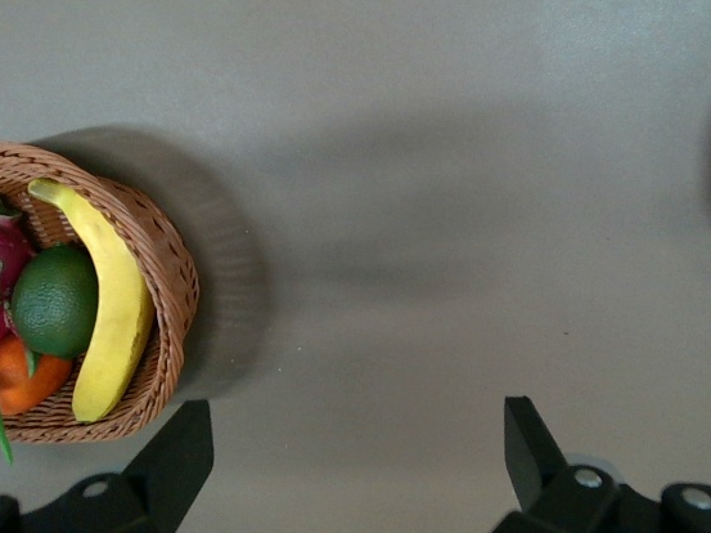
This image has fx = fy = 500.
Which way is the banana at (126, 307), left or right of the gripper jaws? left
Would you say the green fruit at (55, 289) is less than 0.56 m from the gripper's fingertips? yes
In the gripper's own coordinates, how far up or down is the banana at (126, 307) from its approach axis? down 2.3 cm
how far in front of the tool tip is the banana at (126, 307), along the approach 20.2 cm
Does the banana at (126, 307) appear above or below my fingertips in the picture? above
